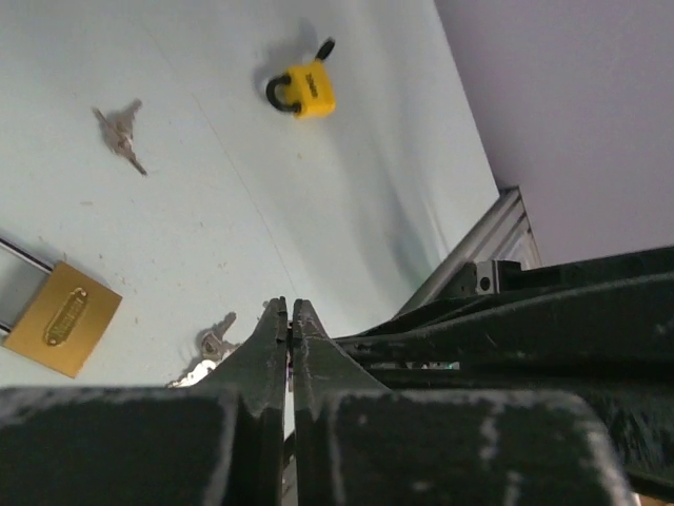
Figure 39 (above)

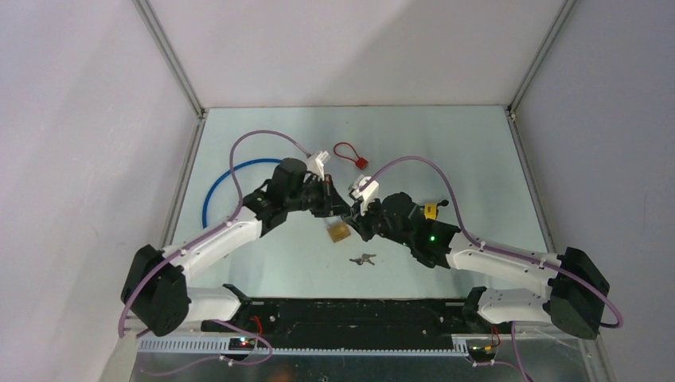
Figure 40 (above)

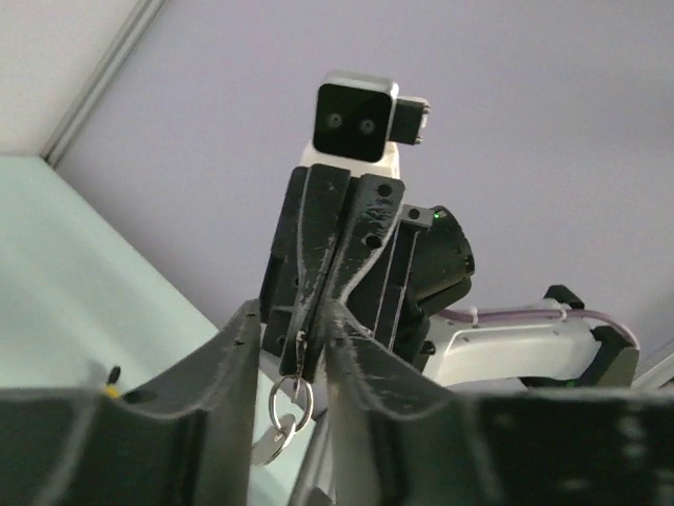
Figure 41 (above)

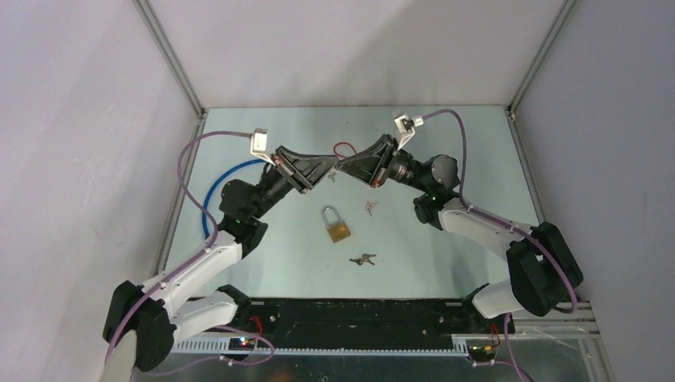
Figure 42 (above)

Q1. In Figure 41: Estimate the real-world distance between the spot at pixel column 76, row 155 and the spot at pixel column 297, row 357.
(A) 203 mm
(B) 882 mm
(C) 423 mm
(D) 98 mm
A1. (B)

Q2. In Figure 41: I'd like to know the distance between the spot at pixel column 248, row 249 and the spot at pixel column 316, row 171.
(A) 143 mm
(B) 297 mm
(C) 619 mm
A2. (C)

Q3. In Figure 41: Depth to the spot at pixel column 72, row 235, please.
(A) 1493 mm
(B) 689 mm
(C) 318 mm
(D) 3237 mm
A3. (B)

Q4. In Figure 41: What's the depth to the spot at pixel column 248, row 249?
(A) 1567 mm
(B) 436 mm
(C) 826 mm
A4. (C)

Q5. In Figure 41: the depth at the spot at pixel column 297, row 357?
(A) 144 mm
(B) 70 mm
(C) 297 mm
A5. (A)

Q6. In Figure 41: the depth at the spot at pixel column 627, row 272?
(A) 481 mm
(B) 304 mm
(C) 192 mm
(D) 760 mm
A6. (D)

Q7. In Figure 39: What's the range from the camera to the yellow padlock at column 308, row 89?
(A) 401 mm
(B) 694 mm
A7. (A)

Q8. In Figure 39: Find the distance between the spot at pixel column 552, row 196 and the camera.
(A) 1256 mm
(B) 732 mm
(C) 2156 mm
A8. (B)

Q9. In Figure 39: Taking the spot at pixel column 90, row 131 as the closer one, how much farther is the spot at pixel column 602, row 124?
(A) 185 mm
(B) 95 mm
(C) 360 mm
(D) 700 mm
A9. (C)

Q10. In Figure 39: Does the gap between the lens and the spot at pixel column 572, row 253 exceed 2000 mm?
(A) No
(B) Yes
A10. (A)

